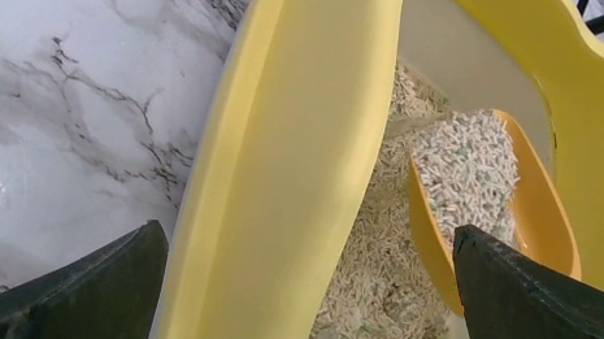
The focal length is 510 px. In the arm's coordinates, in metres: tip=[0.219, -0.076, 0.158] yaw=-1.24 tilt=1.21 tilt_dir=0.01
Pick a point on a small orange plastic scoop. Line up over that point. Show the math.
Small orange plastic scoop: at (543, 229)
Where the gripper would land: (198, 251)
Error right in the picture ≈ 0.178 m
Error up in the picture ≈ 0.016 m
Picture right, in the arm's axes = (cos(yaw), sin(yaw)) = (cos(-1.24), sin(-1.24)) = (0.325, -0.946)
Picture up, in the arm's axes = (-sin(yaw), cos(yaw)) = (0.946, 0.325)
Move = error right · picture right + error up · picture up = 0.178 · (0.325, -0.946) + 0.016 · (0.946, 0.325) = (0.073, -0.163) m
Target = tip + move = (0.219, -0.076) + (0.073, -0.163) = (0.292, -0.239) m
Length of the move = √(0.073² + (-0.163)²) = 0.179 m
Lined up before moving (within 0.02 m)? 0.179 ≥ 0.02, so no
